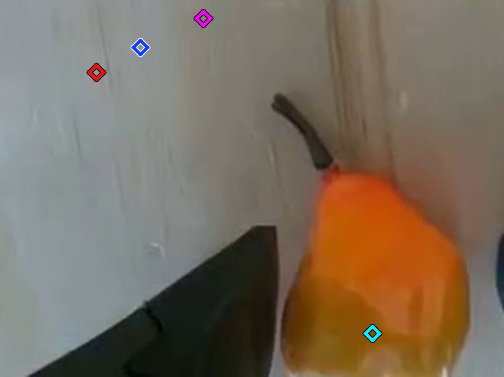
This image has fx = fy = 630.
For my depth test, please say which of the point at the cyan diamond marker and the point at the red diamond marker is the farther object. point at the red diamond marker
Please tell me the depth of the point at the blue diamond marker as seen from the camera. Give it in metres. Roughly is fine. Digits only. 0.11
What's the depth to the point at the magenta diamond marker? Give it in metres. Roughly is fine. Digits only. 0.11
